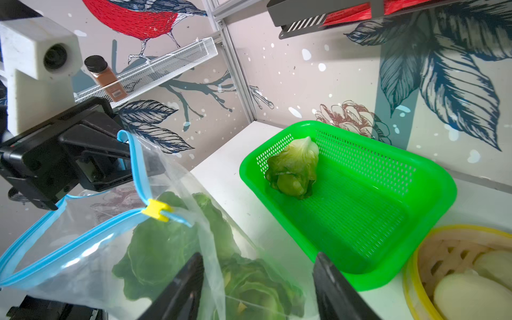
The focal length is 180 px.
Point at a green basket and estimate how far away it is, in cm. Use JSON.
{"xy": [384, 194], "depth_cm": 39.6}
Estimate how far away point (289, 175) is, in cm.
42.6
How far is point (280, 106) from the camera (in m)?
0.748
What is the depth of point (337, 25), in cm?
29.1
